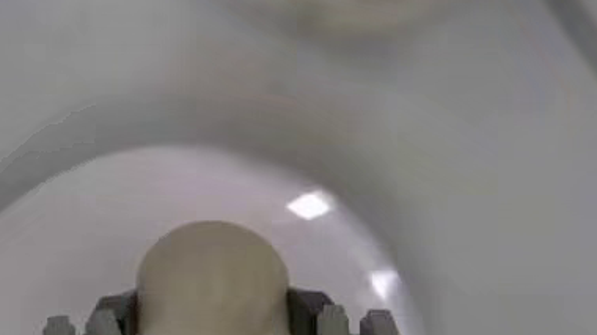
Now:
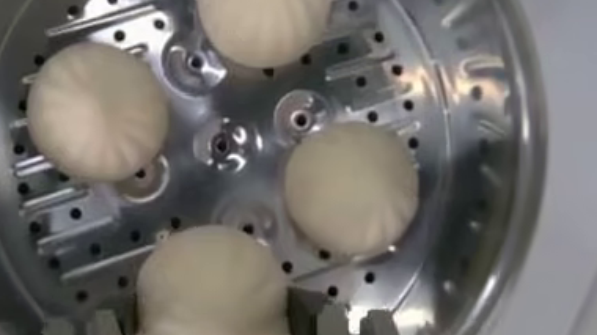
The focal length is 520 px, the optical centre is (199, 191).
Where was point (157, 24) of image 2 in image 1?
out of view
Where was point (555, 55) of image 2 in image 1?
out of view
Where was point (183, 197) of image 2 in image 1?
out of view
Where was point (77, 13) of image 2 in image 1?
out of view
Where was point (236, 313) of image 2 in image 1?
moved
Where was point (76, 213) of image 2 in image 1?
out of view
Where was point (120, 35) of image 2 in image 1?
out of view
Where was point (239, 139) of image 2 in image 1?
out of view
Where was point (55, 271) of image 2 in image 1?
out of view
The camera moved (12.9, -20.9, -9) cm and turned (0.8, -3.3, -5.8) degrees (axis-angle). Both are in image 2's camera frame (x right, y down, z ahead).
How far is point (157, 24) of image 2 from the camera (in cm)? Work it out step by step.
Same point in image 1: out of view, so can't triangulate
Depth ≈ 31.0 cm
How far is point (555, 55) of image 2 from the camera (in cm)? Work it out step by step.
Same point in image 1: out of view, so can't triangulate
Depth ≈ 48.0 cm
